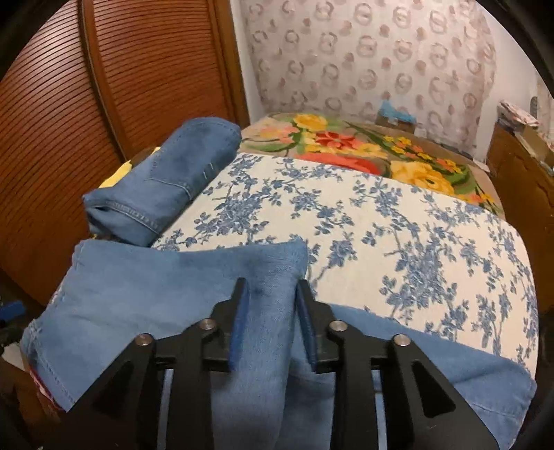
Input: What's the distance from my viewpoint to the bright floral blanket at (364, 148) (centimetres)?
Output: 89.6 cm
Input: Camera distance of point (419, 99) (centimetres)?
Output: 120.1 cm
Input: Range to point (371, 194) (centimetres)?
Output: 25.8 cm
Input: Determine whether point (148, 171) is positioned farther from the camera than point (252, 260). Write 1 for yes and 0 for no.
Output: 1
Input: For my depth test, please say which of point (435, 224) and point (177, 74) is the farther object.
Output: point (177, 74)
Input: Let me know the depth of point (336, 110). Report lengths in centimetres.
Output: 167.8 cm
